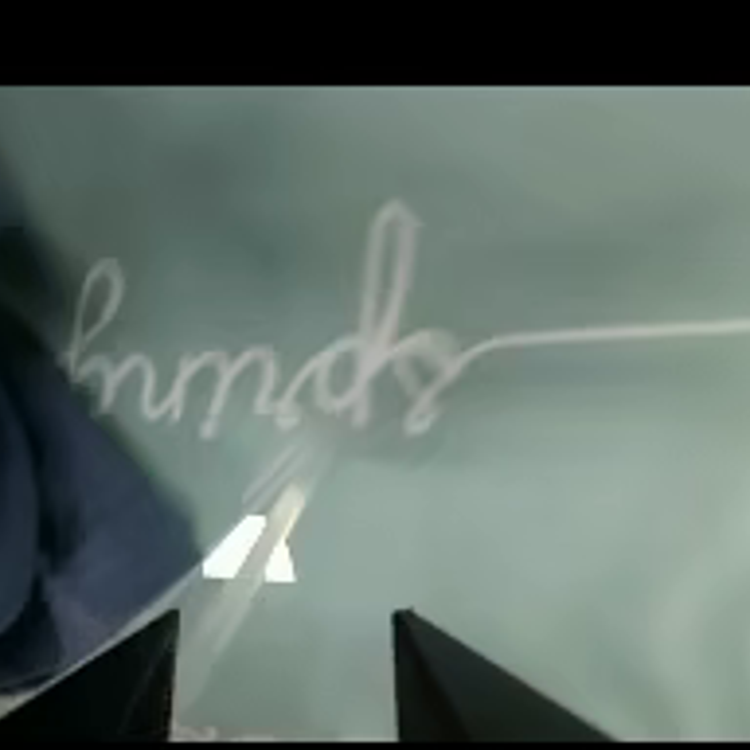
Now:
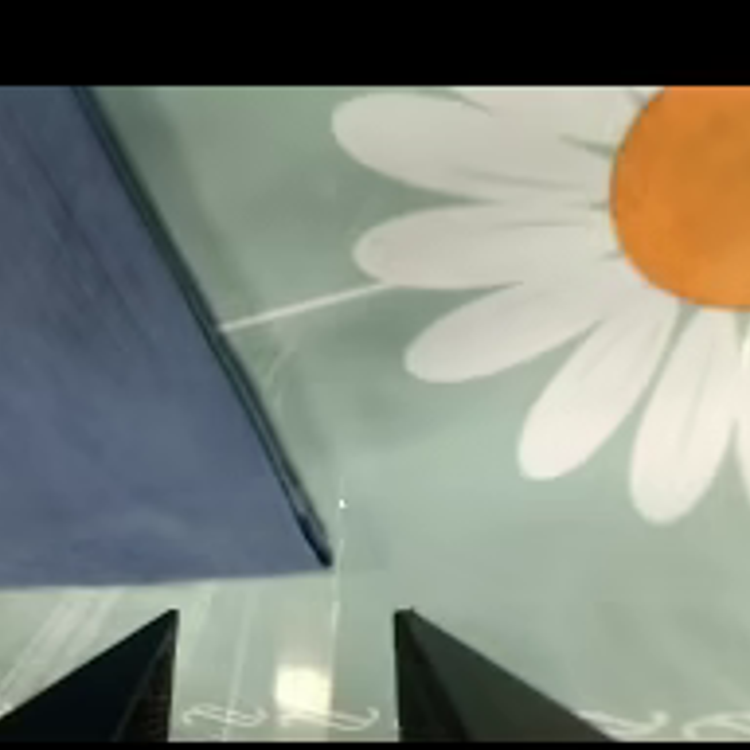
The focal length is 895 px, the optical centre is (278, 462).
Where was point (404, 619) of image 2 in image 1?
on the gripper
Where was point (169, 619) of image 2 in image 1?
on the gripper
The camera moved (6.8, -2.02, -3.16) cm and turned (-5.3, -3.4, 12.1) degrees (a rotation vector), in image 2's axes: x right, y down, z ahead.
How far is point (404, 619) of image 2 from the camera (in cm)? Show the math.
In image 1: it moves with the camera, so can't triangulate
Estimated depth ~ 18.9 cm
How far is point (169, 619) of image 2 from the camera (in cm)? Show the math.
In image 1: it moves with the camera, so can't triangulate
Estimated depth ~ 18.8 cm
